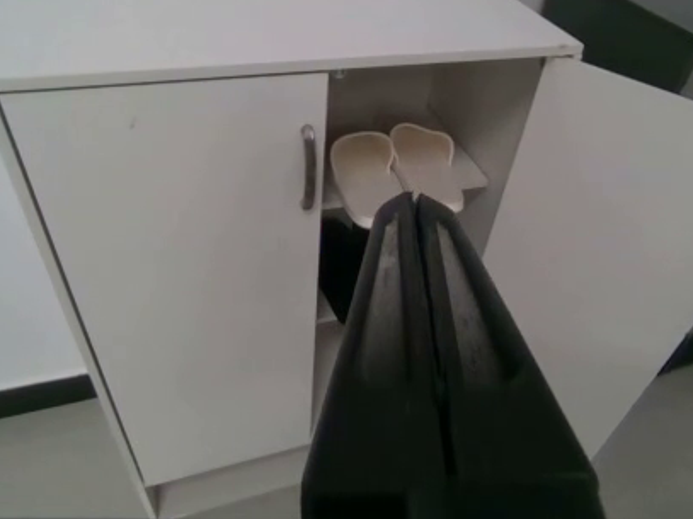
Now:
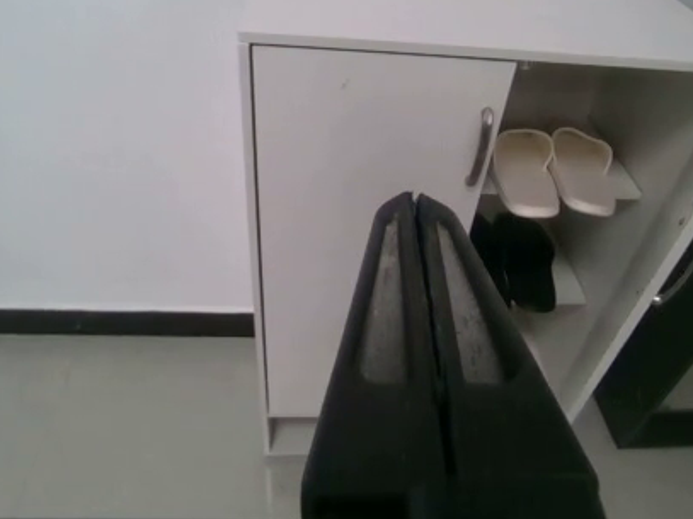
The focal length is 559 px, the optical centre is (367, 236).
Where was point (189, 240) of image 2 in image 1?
[17, 305]
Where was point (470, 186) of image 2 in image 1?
[307, 209]
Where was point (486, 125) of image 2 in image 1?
[308, 142]
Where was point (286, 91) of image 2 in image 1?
[59, 140]
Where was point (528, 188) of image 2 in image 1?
[373, 194]
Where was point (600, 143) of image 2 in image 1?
[439, 135]
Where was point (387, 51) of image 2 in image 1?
[173, 79]
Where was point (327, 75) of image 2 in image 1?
[107, 116]
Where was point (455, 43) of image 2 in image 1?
[252, 60]
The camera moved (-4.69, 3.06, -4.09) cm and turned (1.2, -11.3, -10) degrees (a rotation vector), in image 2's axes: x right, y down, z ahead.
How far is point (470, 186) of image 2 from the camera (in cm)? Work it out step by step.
Match in image 1: (307, 209)
Lens distortion: small
Corrected for the turn = (307, 209) rotated by (-1.2, 11.3, 10) degrees = (422, 220)
Shift in x = 422 − 470 = -48 px
Pixels from centre = 422 − 367 = 55 px
Depth = (focal length × move right − pixels from centre × move ahead) ÷ shift = (559 × (-4.69) − 55 × (-4.09)) ÷ (-48) = (-2621.71 − (-224.95)) ÷ (-48) = -2396.76 ÷ (-48) = 49.9 cm
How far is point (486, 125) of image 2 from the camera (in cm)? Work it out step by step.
Match in image 1: (308, 142)
Lens distortion: small
Corrected for the turn = (308, 142) rotated by (-1.2, 11.3, 10) degrees = (434, 155)
Shift in x = 434 − 486 = -52 px
Pixels from centre = 434 − 367 = 67 px
Depth = (focal length × move right − pixels from centre × move ahead) ÷ shift = (559 × (-4.69) − 67 × (-4.09)) ÷ (-52) = (-2621.71 − (-274.03)) ÷ (-52) = -2347.68 ÷ (-52) = 45.1 cm
